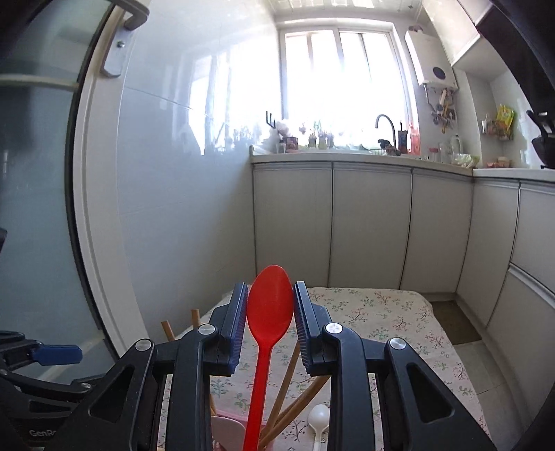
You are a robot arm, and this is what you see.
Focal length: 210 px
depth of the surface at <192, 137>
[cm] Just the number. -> 58.4
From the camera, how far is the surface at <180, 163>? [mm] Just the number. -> 549
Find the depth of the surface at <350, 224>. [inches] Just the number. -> 38.0
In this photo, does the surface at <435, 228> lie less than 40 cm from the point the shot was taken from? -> No.
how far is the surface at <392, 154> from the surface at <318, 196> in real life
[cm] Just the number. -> 66.2
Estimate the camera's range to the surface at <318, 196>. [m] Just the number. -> 0.982
